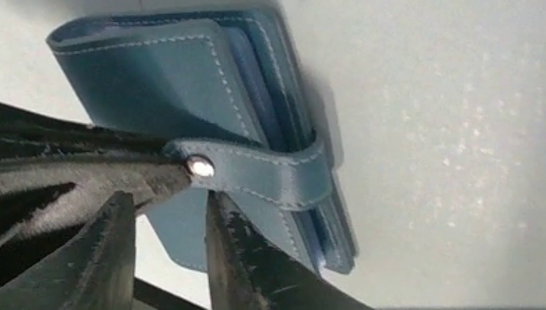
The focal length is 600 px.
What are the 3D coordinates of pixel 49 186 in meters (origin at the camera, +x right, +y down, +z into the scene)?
(-0.063, 0.009, 0.159)

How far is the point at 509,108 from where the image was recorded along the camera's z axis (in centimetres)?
14.4

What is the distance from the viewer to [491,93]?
0.144 meters

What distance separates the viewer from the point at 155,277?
306mm

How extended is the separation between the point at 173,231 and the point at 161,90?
79 millimetres

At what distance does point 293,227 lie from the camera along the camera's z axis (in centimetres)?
18.9

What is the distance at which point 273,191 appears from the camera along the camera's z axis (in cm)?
17.6

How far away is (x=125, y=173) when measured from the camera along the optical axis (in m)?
0.167

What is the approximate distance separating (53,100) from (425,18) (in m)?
0.157

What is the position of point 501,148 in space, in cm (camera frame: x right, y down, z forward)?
(5.4, -0.2, 15.3)

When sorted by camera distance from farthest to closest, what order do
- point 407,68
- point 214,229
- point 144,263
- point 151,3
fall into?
point 144,263 > point 151,3 > point 407,68 > point 214,229

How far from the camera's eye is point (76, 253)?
97 millimetres

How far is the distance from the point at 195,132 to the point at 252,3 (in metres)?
0.043

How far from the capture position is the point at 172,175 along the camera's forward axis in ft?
0.575

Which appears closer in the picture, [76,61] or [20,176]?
[20,176]

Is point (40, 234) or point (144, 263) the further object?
point (144, 263)

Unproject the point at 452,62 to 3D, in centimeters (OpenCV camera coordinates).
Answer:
(4.0, -2.1, 14.2)

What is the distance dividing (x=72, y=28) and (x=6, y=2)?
40 millimetres

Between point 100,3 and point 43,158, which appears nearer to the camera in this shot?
point 43,158

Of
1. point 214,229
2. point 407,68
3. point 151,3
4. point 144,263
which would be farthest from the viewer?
point 144,263

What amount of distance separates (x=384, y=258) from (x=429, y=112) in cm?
6.6

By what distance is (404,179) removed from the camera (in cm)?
17.5

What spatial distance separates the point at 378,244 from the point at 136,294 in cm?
18.1
